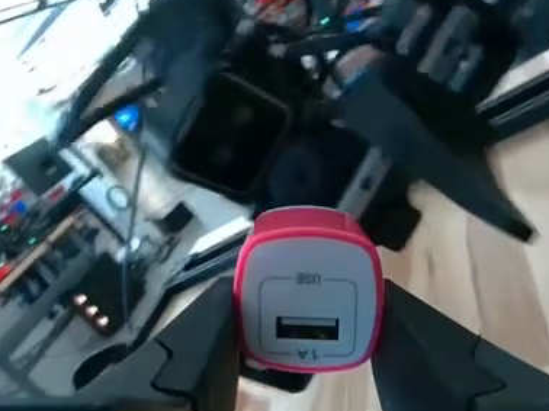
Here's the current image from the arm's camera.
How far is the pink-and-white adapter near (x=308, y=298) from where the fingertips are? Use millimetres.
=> 21 millimetres
